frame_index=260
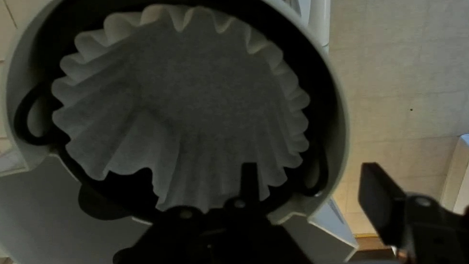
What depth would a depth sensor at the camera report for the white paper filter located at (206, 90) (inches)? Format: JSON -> {"estimate_in": 8.5}
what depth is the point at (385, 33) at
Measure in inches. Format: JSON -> {"estimate_in": 51.9}
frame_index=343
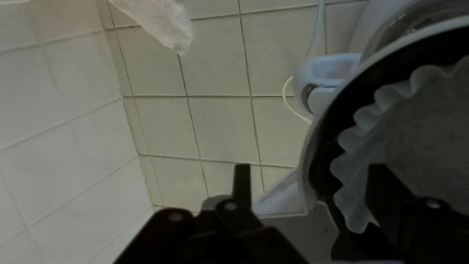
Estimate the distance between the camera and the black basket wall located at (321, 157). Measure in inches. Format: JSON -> {"estimate_in": 7.1}
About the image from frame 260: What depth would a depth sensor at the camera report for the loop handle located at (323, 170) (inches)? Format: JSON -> {"estimate_in": 6.4}
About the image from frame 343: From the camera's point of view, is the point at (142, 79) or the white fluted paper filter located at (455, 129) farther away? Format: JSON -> {"estimate": "point at (142, 79)"}
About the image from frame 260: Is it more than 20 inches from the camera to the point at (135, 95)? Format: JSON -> {"estimate": false}
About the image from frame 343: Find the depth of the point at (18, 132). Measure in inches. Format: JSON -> {"estimate_in": 18.5}
